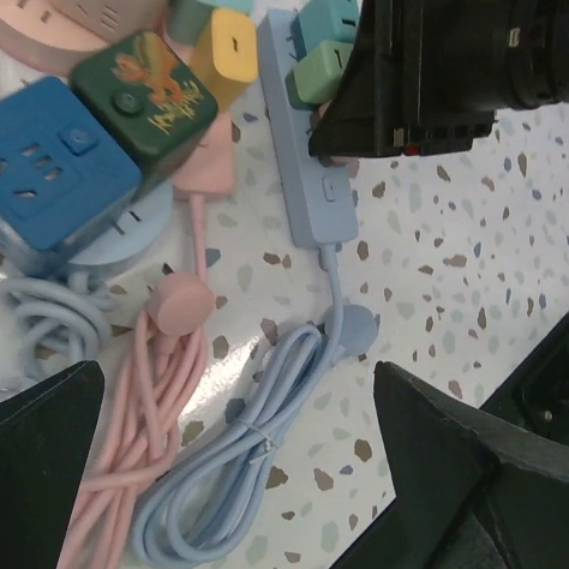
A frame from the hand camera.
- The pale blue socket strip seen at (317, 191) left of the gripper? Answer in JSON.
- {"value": false}
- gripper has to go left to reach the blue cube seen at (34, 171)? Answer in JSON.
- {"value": true}
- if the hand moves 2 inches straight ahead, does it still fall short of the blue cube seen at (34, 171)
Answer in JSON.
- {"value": true}
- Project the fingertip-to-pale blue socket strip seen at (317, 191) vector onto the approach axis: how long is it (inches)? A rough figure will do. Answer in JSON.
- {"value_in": 8}
